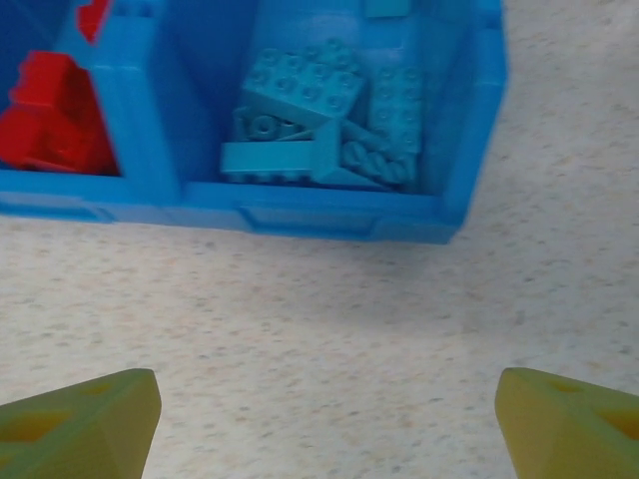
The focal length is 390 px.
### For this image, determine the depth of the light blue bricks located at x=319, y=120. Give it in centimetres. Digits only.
22.5

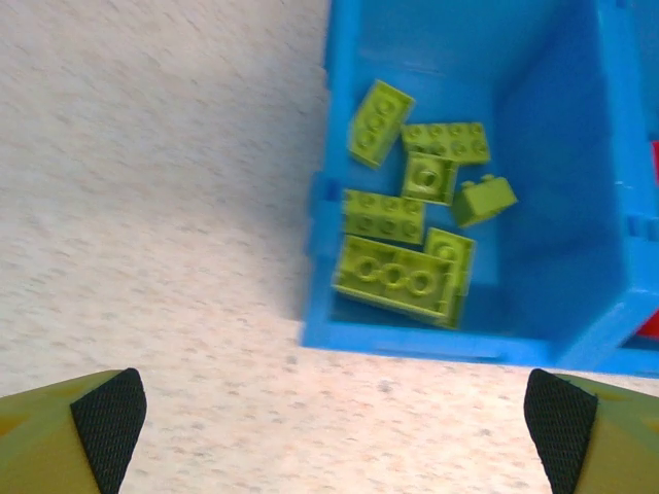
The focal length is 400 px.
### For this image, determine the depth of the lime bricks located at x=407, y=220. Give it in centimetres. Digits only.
27.6

